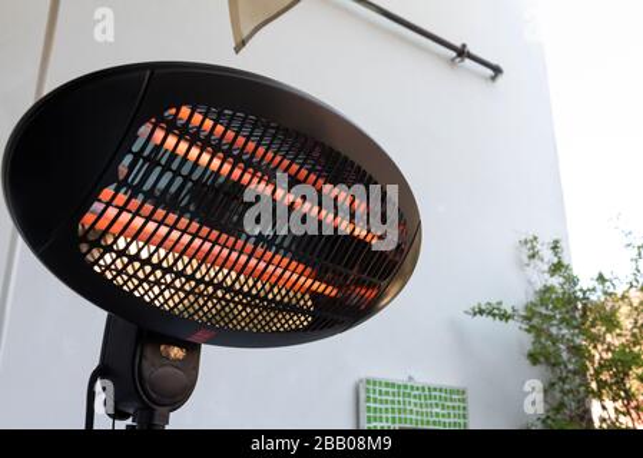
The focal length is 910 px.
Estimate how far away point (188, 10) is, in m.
3.397
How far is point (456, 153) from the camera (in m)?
4.408
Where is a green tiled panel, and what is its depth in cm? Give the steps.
Location: (411, 405)
Edges: (361, 402), (467, 411)
Span in pixels = sqrt((467 - 361)^2 + (411 - 402)^2) = 106 px
True span: about 41.2 cm
Distance from the camera = focal length * true span / span in pixels = 910 * 41.2 / 106 = 353.7 cm
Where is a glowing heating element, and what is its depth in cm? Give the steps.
Location: (202, 249)
Edges: (102, 189), (368, 304)
Span in pixels = sqrt((368 - 102)^2 + (304 - 189)^2) = 290 px
True span: about 31.3 cm
Distance from the camera = focal length * true span / span in pixels = 910 * 31.3 / 290 = 98.2 cm
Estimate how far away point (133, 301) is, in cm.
98.8
